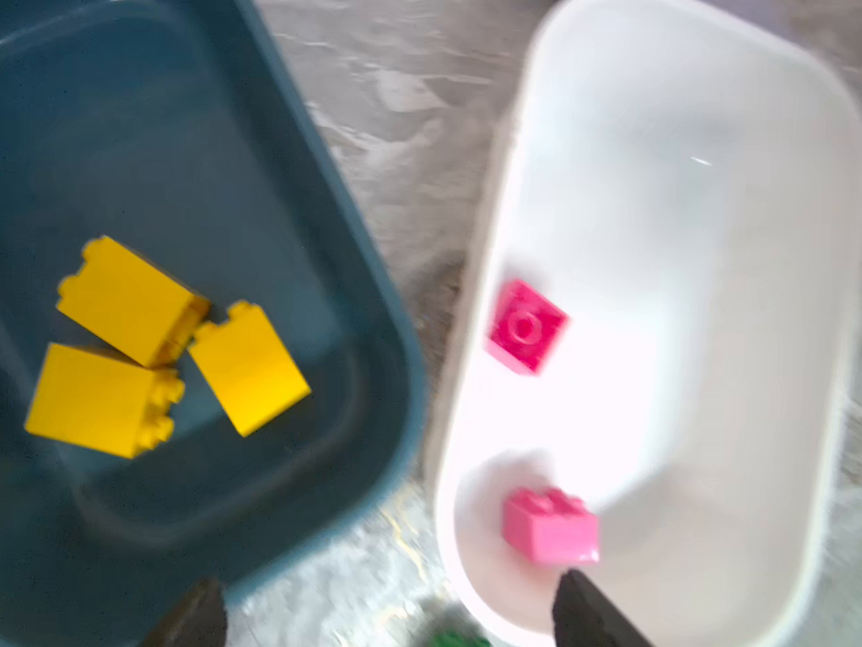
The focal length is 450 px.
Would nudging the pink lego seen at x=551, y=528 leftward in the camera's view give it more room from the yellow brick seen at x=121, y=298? no
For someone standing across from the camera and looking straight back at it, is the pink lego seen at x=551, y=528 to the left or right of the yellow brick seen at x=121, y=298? left
